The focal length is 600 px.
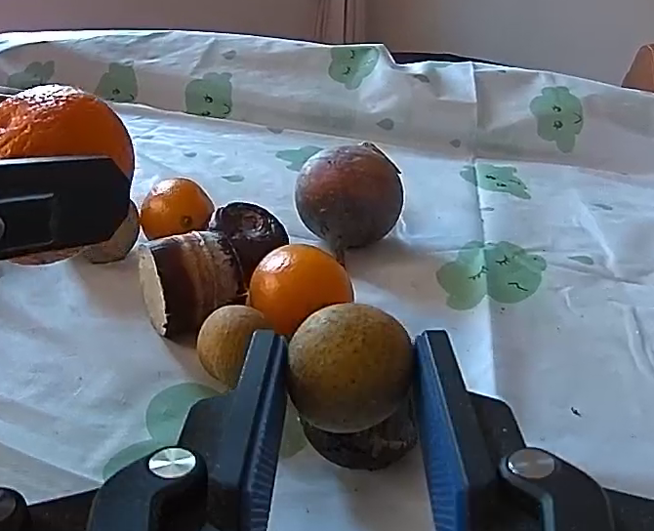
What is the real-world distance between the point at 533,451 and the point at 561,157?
0.39 m

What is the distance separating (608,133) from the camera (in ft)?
1.41

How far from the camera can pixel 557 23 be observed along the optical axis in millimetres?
2204

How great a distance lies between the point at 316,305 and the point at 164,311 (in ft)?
0.17

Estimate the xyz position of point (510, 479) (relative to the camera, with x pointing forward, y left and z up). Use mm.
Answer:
(76, -24, -30)

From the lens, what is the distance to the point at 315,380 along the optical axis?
0.11 meters

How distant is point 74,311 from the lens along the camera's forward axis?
0.21 metres

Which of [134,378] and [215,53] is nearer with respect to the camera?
[134,378]

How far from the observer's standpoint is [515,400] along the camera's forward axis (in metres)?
0.18

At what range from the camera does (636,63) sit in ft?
5.00

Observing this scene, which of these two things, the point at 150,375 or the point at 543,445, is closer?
the point at 543,445

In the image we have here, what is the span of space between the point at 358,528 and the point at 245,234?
0.442ft

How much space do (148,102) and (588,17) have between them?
2226 millimetres

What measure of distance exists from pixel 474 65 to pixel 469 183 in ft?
0.57

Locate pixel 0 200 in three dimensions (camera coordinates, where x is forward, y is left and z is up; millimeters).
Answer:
(92, 56, 10)

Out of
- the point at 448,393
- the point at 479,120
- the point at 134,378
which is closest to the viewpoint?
the point at 448,393

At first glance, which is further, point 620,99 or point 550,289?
point 620,99

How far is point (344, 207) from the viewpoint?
26.0cm

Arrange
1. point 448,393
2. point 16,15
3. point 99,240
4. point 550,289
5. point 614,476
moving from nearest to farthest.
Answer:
point 448,393 < point 99,240 < point 614,476 < point 550,289 < point 16,15

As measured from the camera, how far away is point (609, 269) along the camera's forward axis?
0.27 metres

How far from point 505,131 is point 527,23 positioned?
215.4 cm

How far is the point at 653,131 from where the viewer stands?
42.9 cm

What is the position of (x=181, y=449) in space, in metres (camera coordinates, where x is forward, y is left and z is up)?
(0.082, 0.021, -0.027)
